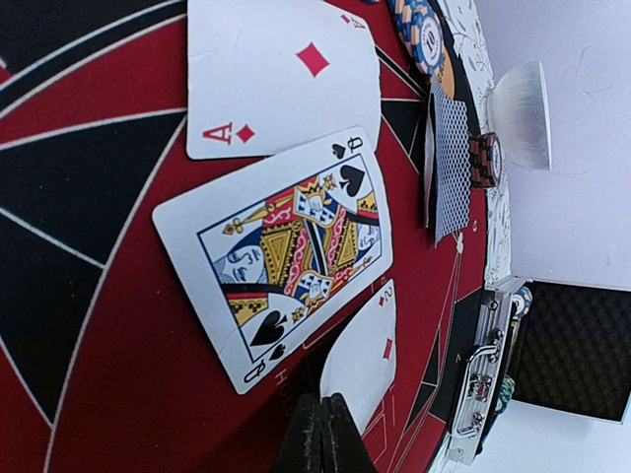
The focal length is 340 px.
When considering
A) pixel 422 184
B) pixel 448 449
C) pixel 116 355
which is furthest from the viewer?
pixel 448 449

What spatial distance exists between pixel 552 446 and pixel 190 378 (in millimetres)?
604

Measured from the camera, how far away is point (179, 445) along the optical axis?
0.250 feet

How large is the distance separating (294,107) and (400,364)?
5.66 inches

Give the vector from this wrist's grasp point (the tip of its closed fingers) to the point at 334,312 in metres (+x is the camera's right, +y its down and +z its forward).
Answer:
(0.005, -0.023, 0.028)

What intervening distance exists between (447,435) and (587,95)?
450mm

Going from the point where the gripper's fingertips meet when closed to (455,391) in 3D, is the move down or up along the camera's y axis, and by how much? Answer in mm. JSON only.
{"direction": "down", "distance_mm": 95}

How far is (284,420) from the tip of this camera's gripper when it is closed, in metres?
0.023

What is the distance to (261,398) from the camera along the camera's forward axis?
0.099 meters

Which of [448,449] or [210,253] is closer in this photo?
[210,253]

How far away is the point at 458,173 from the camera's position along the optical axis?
0.625 feet

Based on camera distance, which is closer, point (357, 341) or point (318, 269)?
point (318, 269)

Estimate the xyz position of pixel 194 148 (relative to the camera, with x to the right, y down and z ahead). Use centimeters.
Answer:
(-2.9, -2.1, 7.5)

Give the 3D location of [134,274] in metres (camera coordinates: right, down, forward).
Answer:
(-0.041, 0.009, 0.068)

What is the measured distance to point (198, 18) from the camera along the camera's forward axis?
70 millimetres

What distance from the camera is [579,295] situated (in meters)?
0.382

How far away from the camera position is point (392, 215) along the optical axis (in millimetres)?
151

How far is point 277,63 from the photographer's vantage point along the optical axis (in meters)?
0.090

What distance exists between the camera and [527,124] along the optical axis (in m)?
0.258

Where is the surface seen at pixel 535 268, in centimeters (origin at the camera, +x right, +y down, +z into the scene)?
(38.5, 6.0, 50.4)

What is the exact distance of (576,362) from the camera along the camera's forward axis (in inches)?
14.64

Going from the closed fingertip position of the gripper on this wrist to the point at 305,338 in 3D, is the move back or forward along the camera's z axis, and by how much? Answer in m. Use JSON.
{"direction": "forward", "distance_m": 0.018}

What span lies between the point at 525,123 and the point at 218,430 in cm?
32.6

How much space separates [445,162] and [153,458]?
0.184 metres

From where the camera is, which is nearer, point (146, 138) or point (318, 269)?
point (146, 138)

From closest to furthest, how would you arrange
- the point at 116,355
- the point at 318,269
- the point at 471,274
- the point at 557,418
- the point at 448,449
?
the point at 116,355 → the point at 318,269 → the point at 471,274 → the point at 448,449 → the point at 557,418

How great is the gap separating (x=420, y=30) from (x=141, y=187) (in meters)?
0.149
